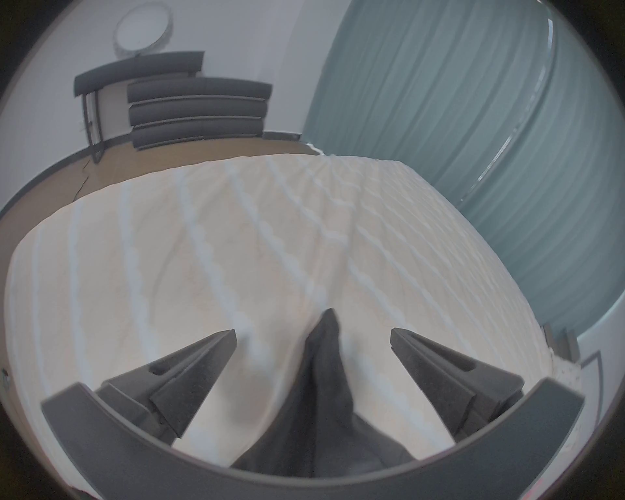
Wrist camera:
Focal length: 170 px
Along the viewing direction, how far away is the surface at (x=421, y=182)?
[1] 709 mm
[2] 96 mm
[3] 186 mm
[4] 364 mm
[1]
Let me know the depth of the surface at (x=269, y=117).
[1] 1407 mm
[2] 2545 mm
[1]
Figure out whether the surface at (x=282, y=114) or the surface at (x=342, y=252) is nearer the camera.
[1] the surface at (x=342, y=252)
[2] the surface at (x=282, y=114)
[1]
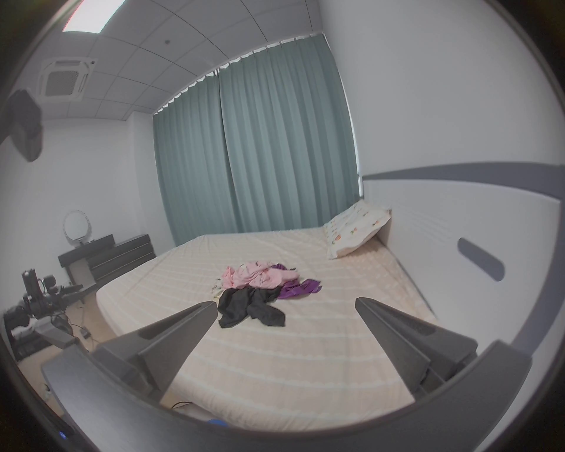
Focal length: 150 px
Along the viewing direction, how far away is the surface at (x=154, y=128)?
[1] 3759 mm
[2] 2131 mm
[2]
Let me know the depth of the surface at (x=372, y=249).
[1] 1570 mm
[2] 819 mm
[2]
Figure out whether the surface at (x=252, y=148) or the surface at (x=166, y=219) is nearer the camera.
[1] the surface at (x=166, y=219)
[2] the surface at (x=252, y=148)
[2]
